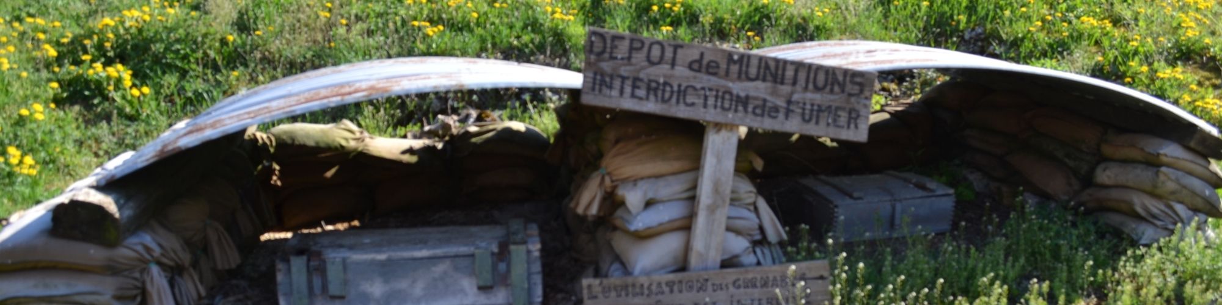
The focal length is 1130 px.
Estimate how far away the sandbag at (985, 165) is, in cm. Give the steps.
Edge pixels: (963, 153), (1013, 175)
True span ≈ 35.5 cm
Span in the image = √((1013 − 963)² + (175 − 153)²) = 55 px
Distance from the camera = focal length × true span ÷ span in the image = 1130 × 35.5 ÷ 55 = 729.4 cm
